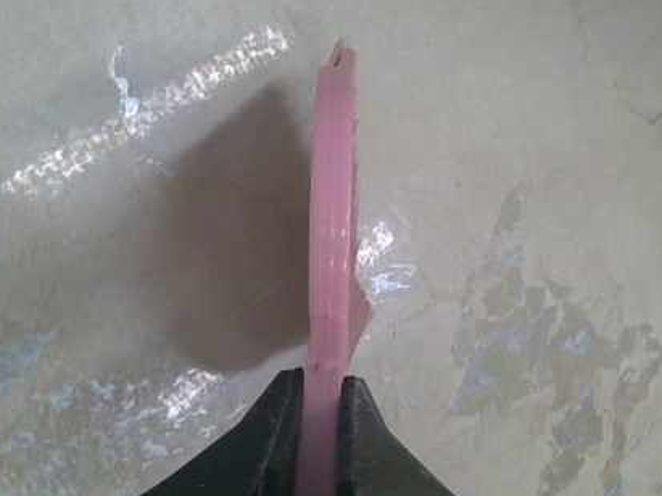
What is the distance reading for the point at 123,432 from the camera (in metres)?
0.234

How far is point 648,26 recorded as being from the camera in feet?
1.196

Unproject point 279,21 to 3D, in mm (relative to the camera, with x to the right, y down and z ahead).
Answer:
(-21, -91, 258)

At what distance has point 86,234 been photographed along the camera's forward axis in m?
0.227

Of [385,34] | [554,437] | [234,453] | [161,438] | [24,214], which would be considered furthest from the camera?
[554,437]

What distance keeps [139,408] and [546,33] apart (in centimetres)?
26.8

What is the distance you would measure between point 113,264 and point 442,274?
15.0cm

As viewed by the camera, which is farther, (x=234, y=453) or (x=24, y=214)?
(x=24, y=214)

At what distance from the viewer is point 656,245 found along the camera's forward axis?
0.377 metres

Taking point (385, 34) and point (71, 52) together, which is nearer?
point (71, 52)

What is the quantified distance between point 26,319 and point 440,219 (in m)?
0.181

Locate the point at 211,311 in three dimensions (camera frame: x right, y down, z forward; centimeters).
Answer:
(-4.7, 2.5, 24.9)

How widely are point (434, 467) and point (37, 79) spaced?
23.9cm

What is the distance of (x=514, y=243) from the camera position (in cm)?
32.2

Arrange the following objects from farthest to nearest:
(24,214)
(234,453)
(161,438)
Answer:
(161,438) > (24,214) > (234,453)

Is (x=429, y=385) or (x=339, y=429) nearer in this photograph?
(x=339, y=429)

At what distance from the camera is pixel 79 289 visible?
0.742 ft

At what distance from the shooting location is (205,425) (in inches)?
9.80

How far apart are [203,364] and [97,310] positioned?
0.046 meters

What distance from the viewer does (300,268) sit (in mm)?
266

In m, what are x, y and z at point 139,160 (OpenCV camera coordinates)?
(-0.070, -0.032, 0.235)

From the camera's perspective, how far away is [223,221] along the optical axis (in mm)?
250

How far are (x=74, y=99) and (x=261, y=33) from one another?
7.7 cm
